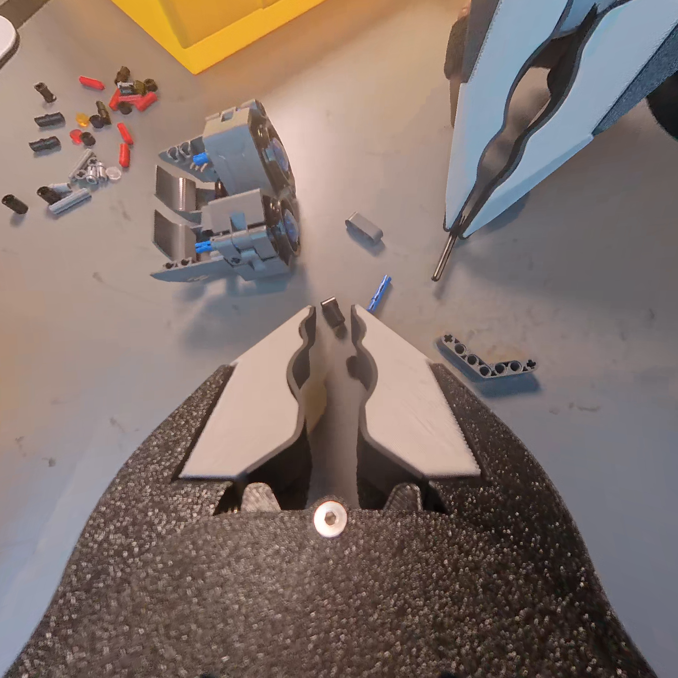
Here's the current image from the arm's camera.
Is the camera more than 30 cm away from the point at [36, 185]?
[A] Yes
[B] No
[B]

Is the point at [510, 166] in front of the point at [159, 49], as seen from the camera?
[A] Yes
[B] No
[A]

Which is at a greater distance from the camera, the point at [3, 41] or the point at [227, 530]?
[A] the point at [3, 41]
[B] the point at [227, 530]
[A]

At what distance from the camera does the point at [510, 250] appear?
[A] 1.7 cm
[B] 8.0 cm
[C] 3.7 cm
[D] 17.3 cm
[D]

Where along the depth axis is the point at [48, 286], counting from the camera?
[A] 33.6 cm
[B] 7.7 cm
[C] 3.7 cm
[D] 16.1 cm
[D]

